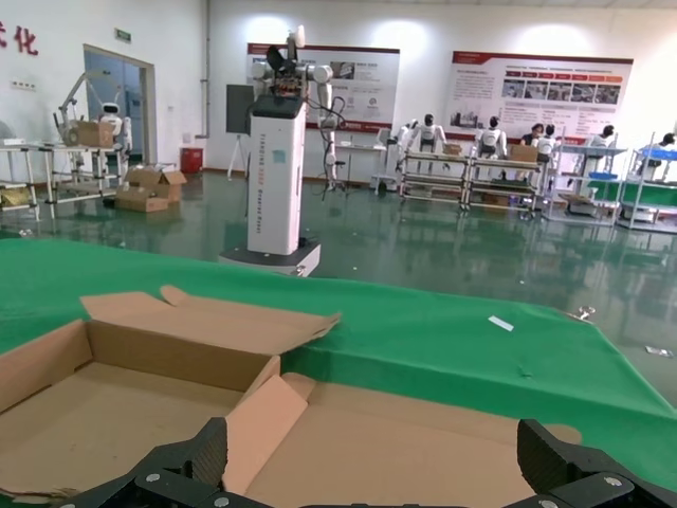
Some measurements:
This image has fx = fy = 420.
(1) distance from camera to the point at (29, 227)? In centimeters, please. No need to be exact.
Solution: 377cm.
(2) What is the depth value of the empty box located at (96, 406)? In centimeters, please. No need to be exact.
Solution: The empty box located at (96, 406) sits about 42cm away.
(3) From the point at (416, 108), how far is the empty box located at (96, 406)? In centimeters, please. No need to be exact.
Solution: Straight line: 651cm.
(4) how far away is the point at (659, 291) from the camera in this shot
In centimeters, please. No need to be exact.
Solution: Depth: 330cm.
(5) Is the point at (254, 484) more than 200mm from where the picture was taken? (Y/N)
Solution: Y
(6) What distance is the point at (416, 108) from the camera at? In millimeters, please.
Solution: About 6307mm.
